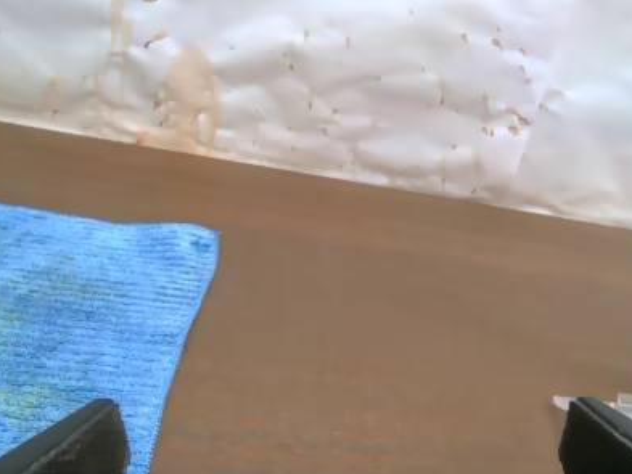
Point to the crinkled white sheet.
<391, 44>
Depth to the point at <213, 359>, please. (Unit: millimetres)
336 millimeters
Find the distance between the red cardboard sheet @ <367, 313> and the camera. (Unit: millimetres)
I can't tell, because I don't see any red cardboard sheet.
Does the point at <441, 298> appear deeper in the image than the point at <301, 167>? Yes or no?
no
